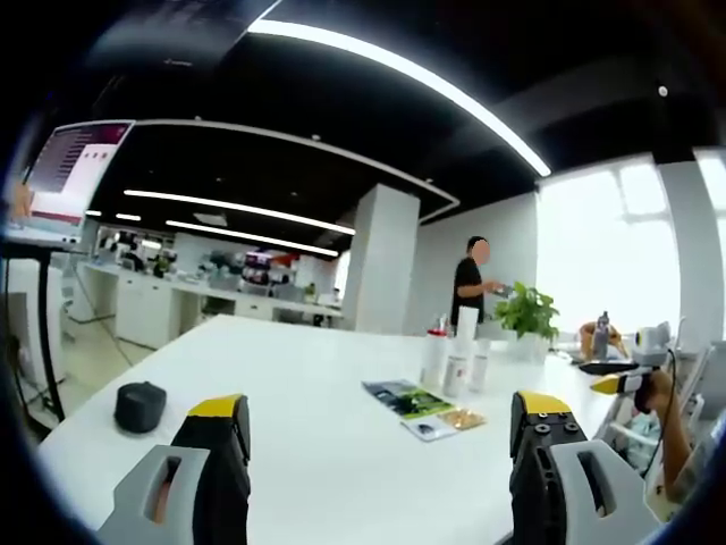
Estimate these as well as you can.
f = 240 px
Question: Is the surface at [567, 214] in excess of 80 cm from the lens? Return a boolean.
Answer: True

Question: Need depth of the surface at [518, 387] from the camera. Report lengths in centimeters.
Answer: I'd say 50 cm.

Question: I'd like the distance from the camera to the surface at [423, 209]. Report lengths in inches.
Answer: It's about 152 in away.

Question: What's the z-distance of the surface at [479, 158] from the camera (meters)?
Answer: Maybe 2.40 m.

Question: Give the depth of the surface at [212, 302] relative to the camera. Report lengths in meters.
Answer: Depth: 2.37 m.

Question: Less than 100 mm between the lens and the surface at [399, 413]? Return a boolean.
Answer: False

